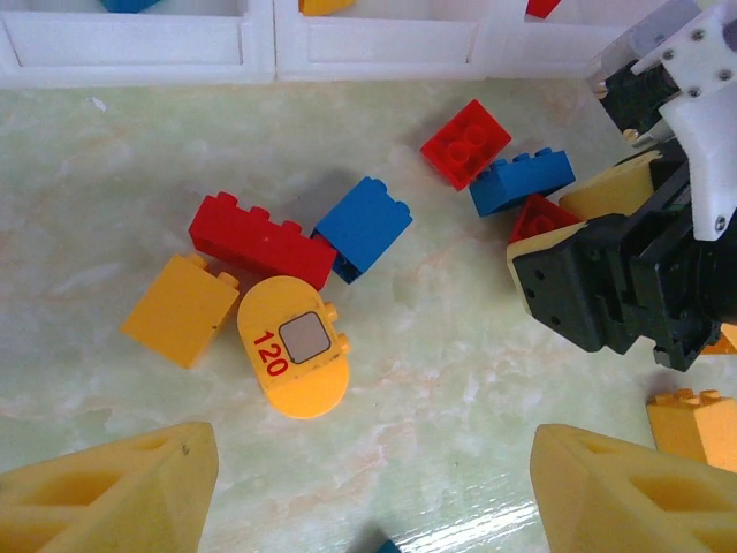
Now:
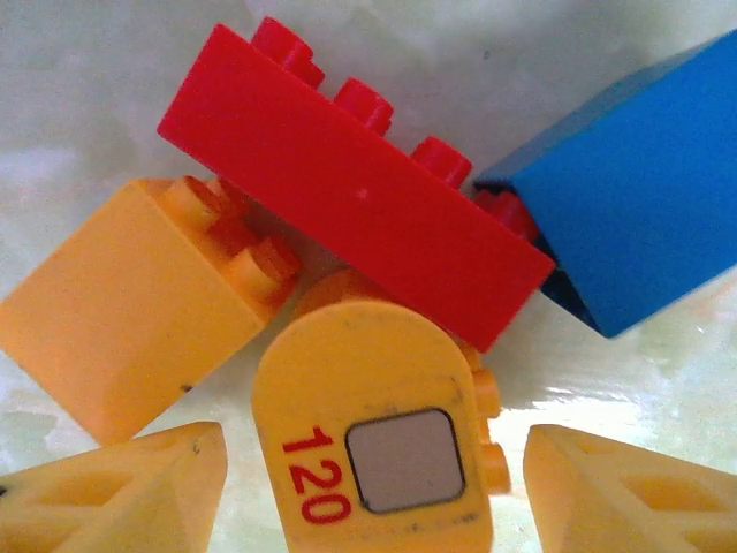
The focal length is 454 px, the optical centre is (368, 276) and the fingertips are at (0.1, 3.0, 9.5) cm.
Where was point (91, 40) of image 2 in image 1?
[126, 216]
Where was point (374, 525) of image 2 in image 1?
[299, 370]
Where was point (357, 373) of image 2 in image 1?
[278, 304]
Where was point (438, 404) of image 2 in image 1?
[311, 309]
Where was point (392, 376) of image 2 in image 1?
[291, 302]
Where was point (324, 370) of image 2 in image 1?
[265, 305]
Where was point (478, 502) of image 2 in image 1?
[337, 348]
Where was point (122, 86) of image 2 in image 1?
[142, 233]
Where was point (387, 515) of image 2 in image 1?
[303, 363]
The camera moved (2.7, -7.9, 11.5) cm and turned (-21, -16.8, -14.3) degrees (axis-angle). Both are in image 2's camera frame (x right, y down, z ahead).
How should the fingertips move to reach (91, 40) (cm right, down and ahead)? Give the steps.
Match in image 1: (126, 216)
Lens distortion: small
With the camera's turn undone = (126, 216) rotated by (21, 16.8, 14.3) degrees = (300, 0)
Disparity in x = 300 - 91 = 209 px
Pixels from centre = 300 - 368 = -68 px
Depth = (focal length · move right - pixels from centre · move ahead) / disparity = (454 · 2.7 - (-68) · 11.5) / 209 = (1225.8 - (-782)) / 209 = 2007.8 / 209 = 9.6 cm
Right of the camera = (x - centre x) · depth / focal length = (91 - 368) · 9.6 / 454 = -5.9 cm
Down from the camera = (y - centre y) · depth / focal length = (40 - 276) · 9.6 / 454 = -5.0 cm
Offset = (right, down, depth) - fingertips = (-5.9, -5.0, 9.6) - (0.1, 3.0, 9.5) = (-6.0, -8.0, 0.1) cm
Between the fingers? no
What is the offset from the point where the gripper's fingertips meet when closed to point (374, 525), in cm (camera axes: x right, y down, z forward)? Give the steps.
Match in image 1: (299, 370)
Lens distortion: small
With the camera's turn undone = (299, 370) rotated by (21, 16.8, 14.3) degrees = (433, 199)
Disparity in y = 199 - 525 = -326 px
Pixels from centre = 199 - 276 = -77 px
Depth = (focal length · move down - pixels from centre · move ahead) / disparity = (454 · (-7.9) - (-77) · 11.5) / (-326) = (-3586.6 - (-885.5)) / (-326) = -2701.1 / (-326) = 8.3 cm
Right of the camera = (x - centre x) · depth / focal length = (374 - 368) · 8.3 / 454 = 0.1 cm
Down from the camera = (y - centre y) · depth / focal length = (525 - 276) · 8.3 / 454 = 4.6 cm
Offset = (right, down, depth) - fingertips = (0.1, 4.6, 8.3) - (0.1, 3.0, 9.5) = (0.0, 1.6, -1.2) cm
Between the fingers? yes
